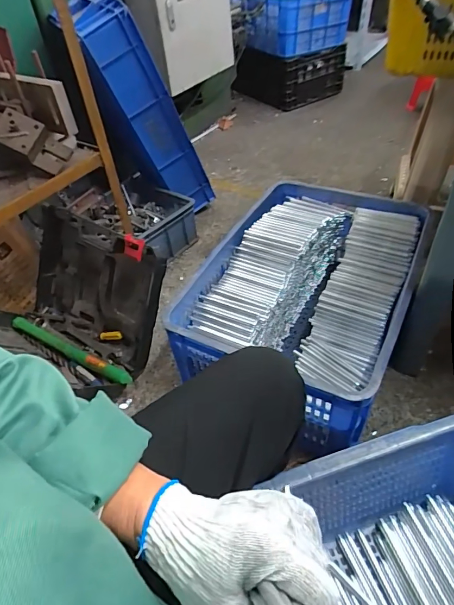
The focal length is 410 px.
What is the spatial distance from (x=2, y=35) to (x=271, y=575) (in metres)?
1.205

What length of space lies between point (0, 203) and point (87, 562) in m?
0.750

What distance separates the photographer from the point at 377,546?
0.496 m

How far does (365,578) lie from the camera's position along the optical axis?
18.80 inches

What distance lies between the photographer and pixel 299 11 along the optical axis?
1.685 metres

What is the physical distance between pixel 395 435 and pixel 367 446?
37mm

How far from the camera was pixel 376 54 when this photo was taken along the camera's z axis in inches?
87.72

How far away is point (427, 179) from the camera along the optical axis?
1.103m

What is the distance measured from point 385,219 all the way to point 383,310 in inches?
9.46

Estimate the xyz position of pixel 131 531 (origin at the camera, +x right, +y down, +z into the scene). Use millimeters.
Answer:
(-66, 157, 279)

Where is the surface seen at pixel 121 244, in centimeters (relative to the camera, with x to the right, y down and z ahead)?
(-23.4, -12.9, 90.5)

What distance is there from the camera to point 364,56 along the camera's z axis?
7.315 feet

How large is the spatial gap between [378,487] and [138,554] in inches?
12.97

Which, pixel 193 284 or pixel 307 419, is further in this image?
pixel 193 284

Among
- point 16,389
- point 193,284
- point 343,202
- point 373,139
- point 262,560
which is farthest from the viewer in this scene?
point 373,139

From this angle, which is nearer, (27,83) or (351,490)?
(351,490)

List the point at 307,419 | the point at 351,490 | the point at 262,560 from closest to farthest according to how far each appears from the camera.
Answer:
1. the point at 262,560
2. the point at 351,490
3. the point at 307,419

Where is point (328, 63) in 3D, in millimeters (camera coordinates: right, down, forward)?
(471, -1113, 1891)

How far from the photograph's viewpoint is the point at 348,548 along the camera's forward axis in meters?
0.496

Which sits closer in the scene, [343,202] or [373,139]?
[343,202]

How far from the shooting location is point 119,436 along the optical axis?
31.5 cm

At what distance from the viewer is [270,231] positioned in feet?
3.246

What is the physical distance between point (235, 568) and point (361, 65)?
8.488 ft
